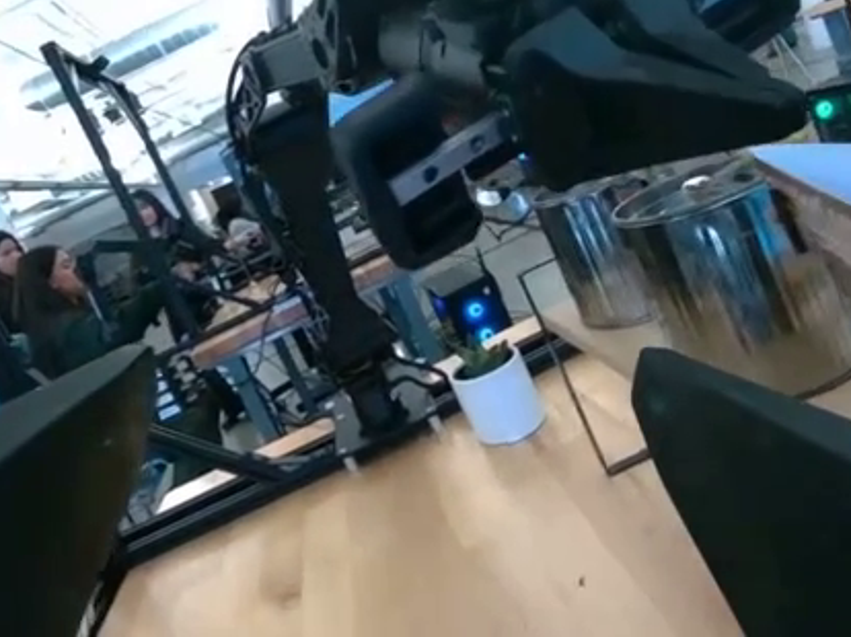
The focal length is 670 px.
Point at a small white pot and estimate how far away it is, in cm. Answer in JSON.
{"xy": [496, 397], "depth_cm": 64.1}
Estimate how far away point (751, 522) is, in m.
0.08
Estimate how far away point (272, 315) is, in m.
2.05
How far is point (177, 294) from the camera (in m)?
2.34
